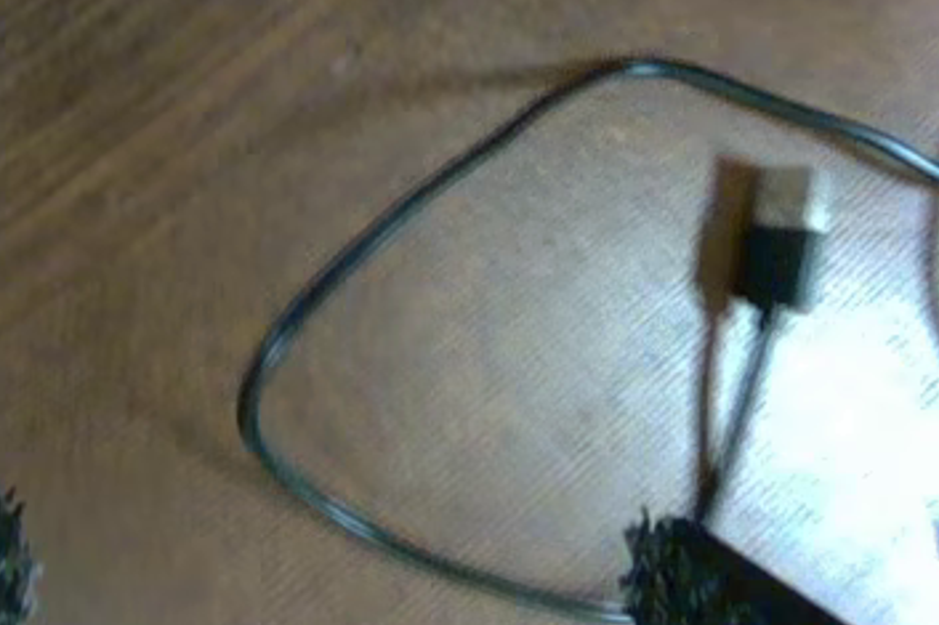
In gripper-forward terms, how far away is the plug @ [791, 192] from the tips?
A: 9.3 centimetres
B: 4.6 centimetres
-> A: 9.3 centimetres
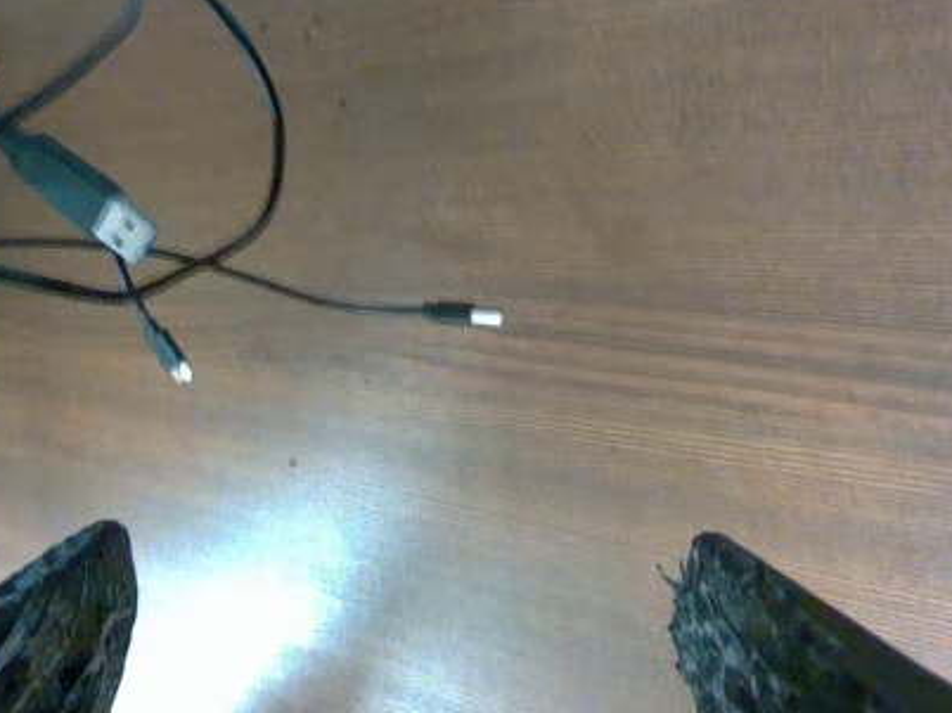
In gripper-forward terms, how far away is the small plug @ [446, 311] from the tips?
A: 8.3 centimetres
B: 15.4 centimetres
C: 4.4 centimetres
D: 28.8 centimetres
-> D: 28.8 centimetres
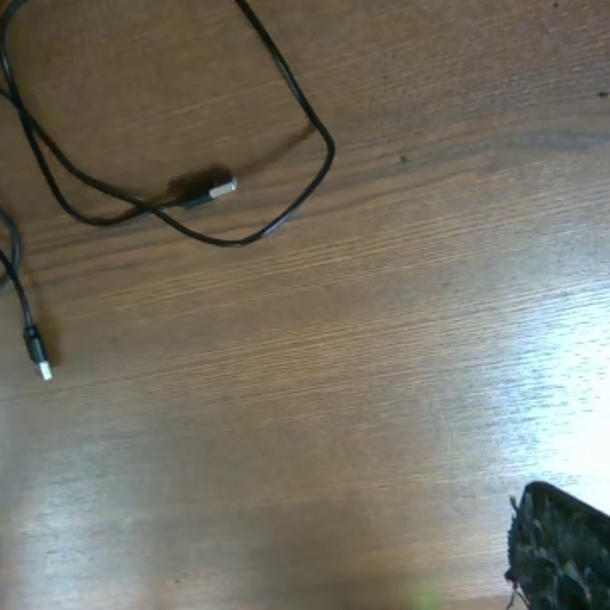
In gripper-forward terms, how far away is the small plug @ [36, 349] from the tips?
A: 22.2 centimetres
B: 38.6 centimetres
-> A: 22.2 centimetres
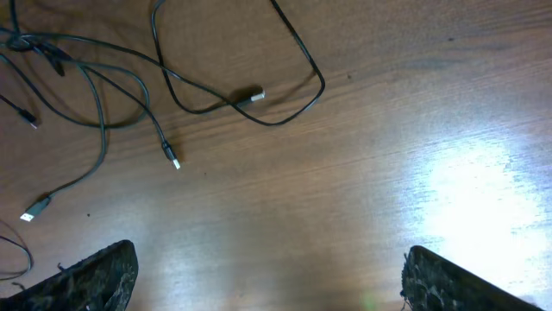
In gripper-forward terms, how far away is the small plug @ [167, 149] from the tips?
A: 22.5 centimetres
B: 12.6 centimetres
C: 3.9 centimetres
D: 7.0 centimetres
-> A: 22.5 centimetres
